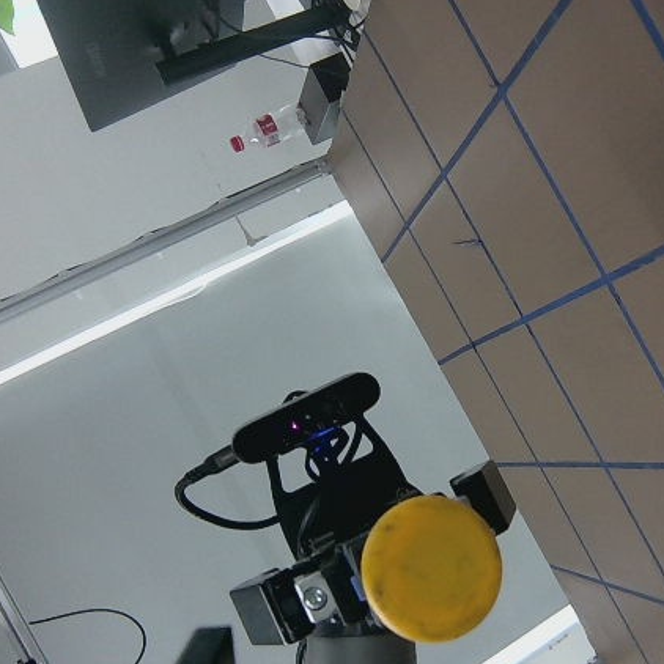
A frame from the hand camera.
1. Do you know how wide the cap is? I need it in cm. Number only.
3.9
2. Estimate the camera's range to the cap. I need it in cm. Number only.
19.7
